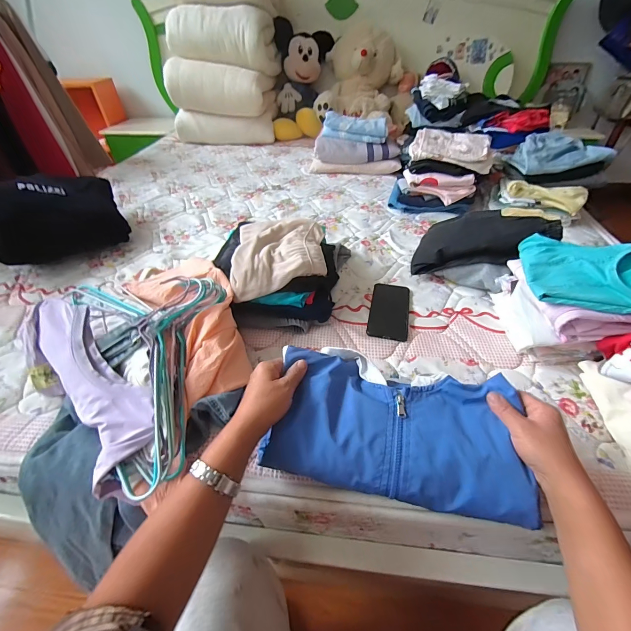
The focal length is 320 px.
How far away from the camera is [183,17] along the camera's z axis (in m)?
1.288

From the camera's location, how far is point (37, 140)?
111.7 cm

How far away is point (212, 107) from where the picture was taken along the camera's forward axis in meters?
1.382

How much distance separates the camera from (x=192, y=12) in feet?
4.240

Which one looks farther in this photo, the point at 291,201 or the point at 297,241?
the point at 291,201

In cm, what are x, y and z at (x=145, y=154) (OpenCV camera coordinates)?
(-71.3, -67.6, 133.6)

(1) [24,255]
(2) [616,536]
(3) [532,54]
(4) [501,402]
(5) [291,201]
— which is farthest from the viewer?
(3) [532,54]

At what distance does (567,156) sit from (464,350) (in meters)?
0.746

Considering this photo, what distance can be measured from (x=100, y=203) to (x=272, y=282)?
1.901 feet

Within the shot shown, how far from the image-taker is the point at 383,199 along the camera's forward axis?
1072 millimetres

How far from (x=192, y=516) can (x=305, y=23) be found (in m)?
2.097

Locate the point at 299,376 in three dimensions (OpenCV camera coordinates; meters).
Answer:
(-0.021, 0.081, 0.424)

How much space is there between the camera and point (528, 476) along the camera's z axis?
372 millimetres

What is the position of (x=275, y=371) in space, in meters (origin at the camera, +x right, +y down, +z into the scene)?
(-0.052, 0.073, 0.416)

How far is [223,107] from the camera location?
54.22 inches

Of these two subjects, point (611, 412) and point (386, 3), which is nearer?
point (611, 412)

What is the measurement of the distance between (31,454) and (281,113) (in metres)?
1.695

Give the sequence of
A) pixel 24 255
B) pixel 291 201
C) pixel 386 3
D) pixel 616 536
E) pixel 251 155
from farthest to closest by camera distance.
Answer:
pixel 386 3
pixel 251 155
pixel 291 201
pixel 24 255
pixel 616 536

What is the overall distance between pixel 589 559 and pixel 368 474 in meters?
0.223

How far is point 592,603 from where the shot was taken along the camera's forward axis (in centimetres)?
30.3

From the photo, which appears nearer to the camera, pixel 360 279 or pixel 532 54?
pixel 360 279

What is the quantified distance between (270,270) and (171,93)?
1.264 m

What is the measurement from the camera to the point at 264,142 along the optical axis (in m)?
1.541
